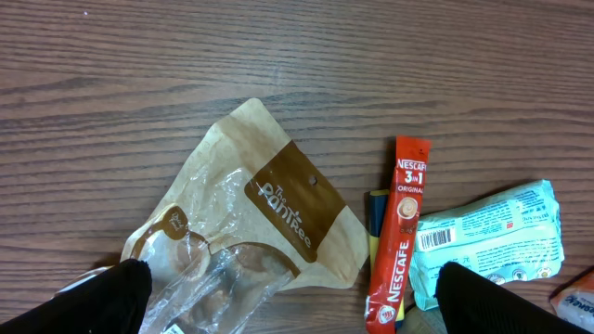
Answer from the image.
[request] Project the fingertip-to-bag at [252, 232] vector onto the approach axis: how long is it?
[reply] 97 mm
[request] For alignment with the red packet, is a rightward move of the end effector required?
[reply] yes
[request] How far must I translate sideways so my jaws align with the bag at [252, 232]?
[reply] left 29 mm
